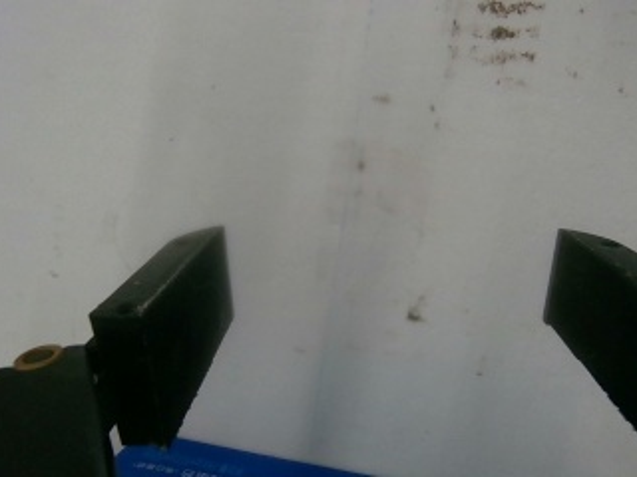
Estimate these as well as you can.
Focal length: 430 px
**Question:** In the actual world, the point at <423, 362> is how far from the point at <52, 229>, in mm?
**Answer:** roughly 193 millimeters

**Question:** Say the depth of the point at <510, 394>. (in mm)
**Answer:** roughly 202 millimeters

**Question:** please estimate depth for the point at <506, 156>
(in mm)
**Answer:** roughly 192 millimeters

**Question:** Who's closer to the camera, the point at <630, 28> or the point at <52, 229>?
**Answer:** the point at <630, 28>

